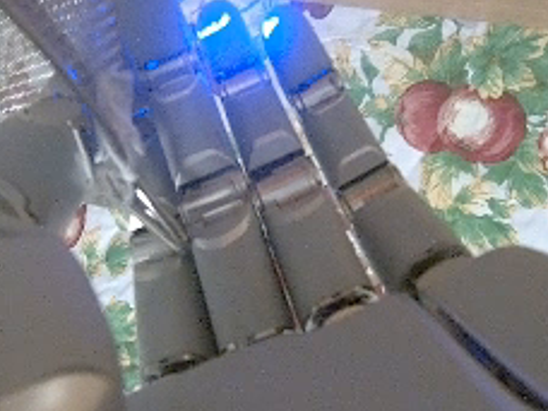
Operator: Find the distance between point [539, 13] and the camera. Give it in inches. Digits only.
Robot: 16.1
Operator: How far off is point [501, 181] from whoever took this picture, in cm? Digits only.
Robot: 42.4
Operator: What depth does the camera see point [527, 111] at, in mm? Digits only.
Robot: 424
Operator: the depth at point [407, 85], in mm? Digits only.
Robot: 457
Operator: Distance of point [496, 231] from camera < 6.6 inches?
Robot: no
